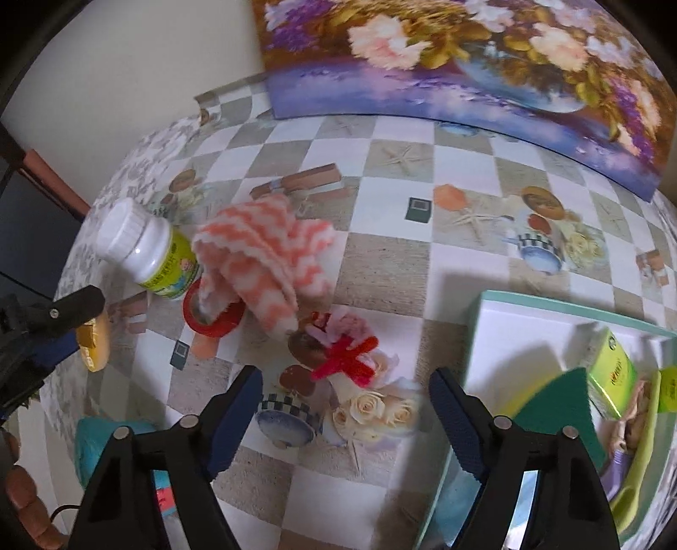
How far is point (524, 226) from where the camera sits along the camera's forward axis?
184mm

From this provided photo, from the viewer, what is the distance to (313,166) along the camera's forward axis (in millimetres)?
241

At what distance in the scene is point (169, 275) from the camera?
0.176 metres

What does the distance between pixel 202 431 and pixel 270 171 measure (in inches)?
10.28

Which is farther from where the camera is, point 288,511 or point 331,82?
point 331,82

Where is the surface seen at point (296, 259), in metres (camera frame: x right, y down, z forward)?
(-0.032, -0.027, 0.178)

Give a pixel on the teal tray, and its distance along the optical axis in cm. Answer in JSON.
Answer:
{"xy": [550, 305], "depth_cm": 13.7}

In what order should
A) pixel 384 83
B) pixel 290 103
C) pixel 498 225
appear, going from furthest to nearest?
pixel 290 103 > pixel 384 83 > pixel 498 225

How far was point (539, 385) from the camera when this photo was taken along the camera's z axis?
0.141m

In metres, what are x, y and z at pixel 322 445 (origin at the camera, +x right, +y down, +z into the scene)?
(-0.014, 0.102, 0.159)

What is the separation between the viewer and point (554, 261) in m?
0.169

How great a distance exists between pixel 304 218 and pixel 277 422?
0.168 meters

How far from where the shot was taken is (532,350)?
151 mm

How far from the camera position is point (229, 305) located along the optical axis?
0.188m

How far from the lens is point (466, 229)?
19.2 cm

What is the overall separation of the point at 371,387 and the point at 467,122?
0.301 meters

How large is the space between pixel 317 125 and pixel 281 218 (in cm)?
18.8

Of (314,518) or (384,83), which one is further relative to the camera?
(384,83)
